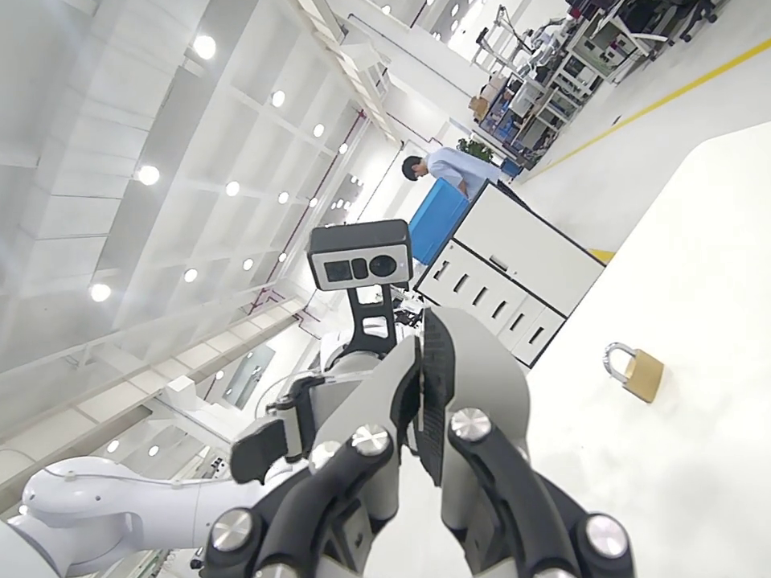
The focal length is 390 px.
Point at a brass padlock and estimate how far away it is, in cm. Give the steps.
Position in the image: (643, 375)
Edge pixels: (623, 384), (643, 351)
Apparent size = sqrt((643 - 623)**2 + (384 - 351)**2) = 39 px
Real size ~ 4.0 cm
Distance from the camera = focal length * real size / apparent size = 390 * 4.0 / 39 = 40.0 cm
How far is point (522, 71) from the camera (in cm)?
510.7
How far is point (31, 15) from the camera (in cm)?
215.3
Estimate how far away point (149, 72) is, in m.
3.058
